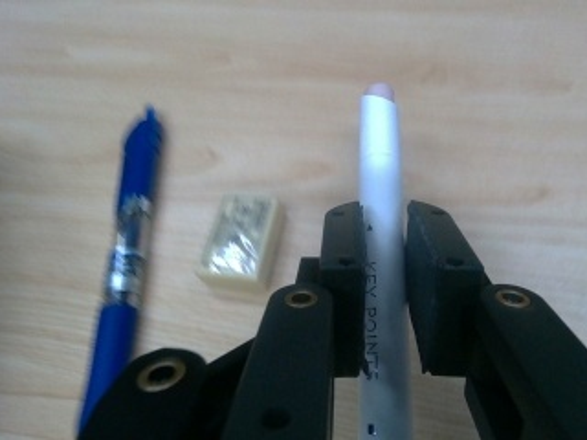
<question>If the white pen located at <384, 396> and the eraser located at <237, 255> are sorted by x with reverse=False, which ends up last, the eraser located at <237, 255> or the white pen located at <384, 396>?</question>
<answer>The white pen</answer>
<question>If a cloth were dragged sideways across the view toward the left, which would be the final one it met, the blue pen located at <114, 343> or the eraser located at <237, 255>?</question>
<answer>The blue pen</answer>
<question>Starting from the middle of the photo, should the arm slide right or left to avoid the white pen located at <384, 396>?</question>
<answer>Left</answer>
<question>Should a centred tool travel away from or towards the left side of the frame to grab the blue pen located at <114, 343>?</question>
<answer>Towards</answer>
